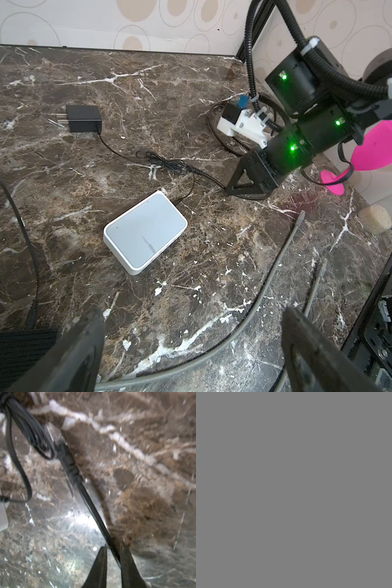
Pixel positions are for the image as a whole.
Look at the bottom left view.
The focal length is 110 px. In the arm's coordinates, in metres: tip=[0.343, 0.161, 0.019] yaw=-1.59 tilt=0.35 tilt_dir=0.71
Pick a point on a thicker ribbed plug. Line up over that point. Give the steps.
Thicker ribbed plug: at (69, 464)
Going straight down, the gripper lands at: (113, 548)
Gap right in the image ~ -0.035 m
Gap up in the image ~ 0.067 m
Image right, in the arm's axes = (cos(yaw), sin(yaw)) = (cos(-1.59), sin(-1.59)) = (-0.019, -1.000)
Image up, in the arm's axes = (-sin(yaw), cos(yaw)) = (1.000, -0.019)
Move = gap right * image right + gap up * image up = -0.035 * (-0.019, -1.000) + 0.067 * (1.000, -0.019) = (0.068, 0.034) m
Goal = tip + move = (0.343, 0.161) + (0.068, 0.034) = (0.411, 0.195) m
Length of the move = sqrt(0.068**2 + 0.034**2) = 0.076 m
Lined up to begin with (within 0.02 m)? 0.076 >= 0.02, so no
